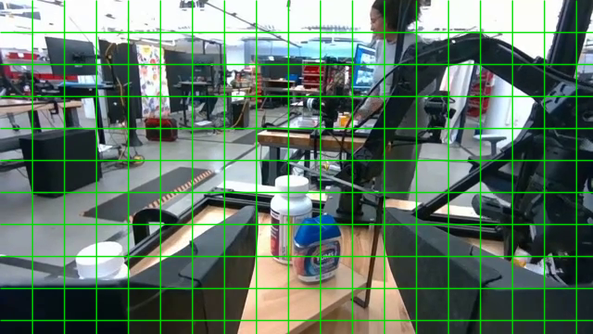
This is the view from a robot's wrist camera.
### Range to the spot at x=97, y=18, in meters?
4.50

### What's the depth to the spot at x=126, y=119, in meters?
4.19

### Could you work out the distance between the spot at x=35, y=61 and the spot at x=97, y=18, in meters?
1.30

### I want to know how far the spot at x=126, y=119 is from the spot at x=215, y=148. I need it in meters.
1.28

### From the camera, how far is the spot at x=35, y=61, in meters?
3.65

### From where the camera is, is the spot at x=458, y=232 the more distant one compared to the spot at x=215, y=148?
no

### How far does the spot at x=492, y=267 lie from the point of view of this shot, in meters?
0.06

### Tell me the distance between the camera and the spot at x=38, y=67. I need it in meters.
3.63

